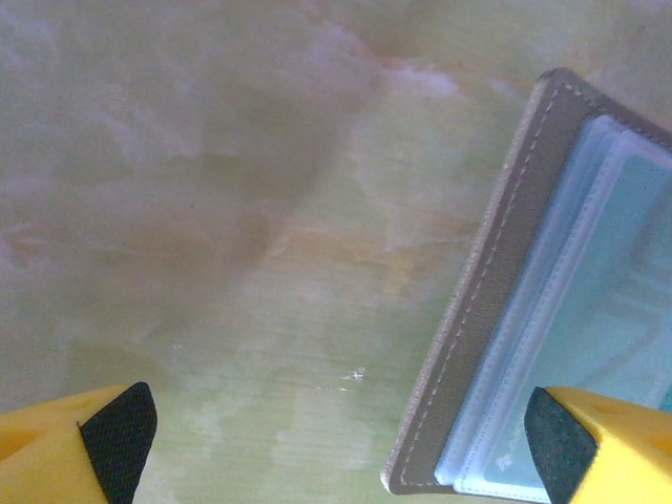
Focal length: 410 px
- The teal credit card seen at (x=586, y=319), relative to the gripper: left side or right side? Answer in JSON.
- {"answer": "right"}
